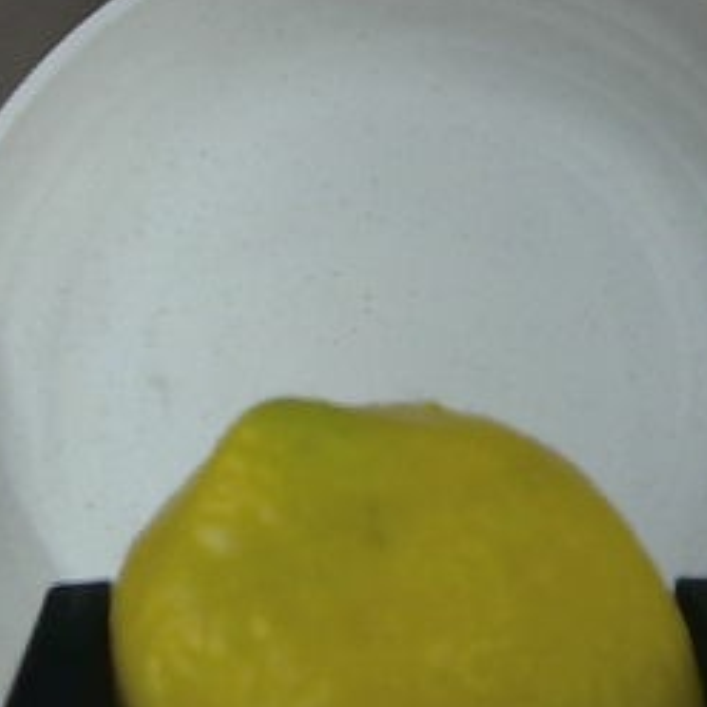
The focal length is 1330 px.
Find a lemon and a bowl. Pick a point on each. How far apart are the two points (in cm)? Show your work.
Lemon: pixel (397, 637), depth ≈ 12.6 cm
Bowl: pixel (474, 152), depth ≈ 26.3 cm
Offset in the image plane ≈ 5.4 cm
Depth offset = 26.3 - 12.6 = 13.7 cm
Distance = sqrt(offset in the image plane^2 + depth offset^2) = sqrt(5.4^2 + 13.7^2) = 14.7 cm
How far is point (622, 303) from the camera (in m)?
0.269
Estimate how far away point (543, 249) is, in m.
0.266
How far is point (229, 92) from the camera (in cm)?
25.6
